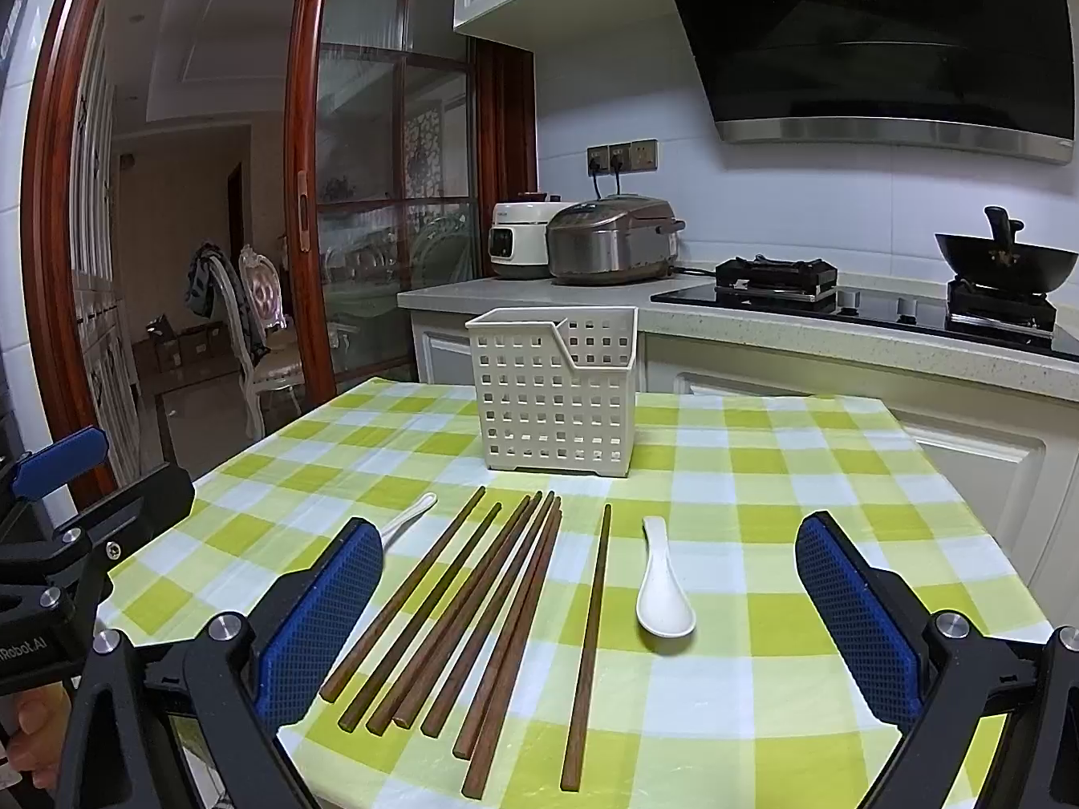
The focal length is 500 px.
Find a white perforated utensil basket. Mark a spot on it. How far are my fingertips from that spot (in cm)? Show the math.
Where the fingertips would meet: pixel (595, 520), depth ≈ 12.9 cm
White perforated utensil basket: pixel (553, 371), depth ≈ 43.7 cm
Ahead = object depth − fingertip depth = 43.7 − 12.9 = 30.8 cm
Right of the fingertips ≈ -3.4 cm
Down from the fingertips ≈ -4.7 cm
Distance = √(ahead² + right² + down²) = √(30.8² + (-3.4)² + (-4.7)²) = 31.3 cm
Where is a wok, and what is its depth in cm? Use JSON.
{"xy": [999, 263], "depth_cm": 58.0}
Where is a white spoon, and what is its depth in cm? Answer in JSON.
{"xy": [665, 614], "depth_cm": 27.0}
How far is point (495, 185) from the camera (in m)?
1.630
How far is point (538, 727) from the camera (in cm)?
20.7
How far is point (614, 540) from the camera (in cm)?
36.7
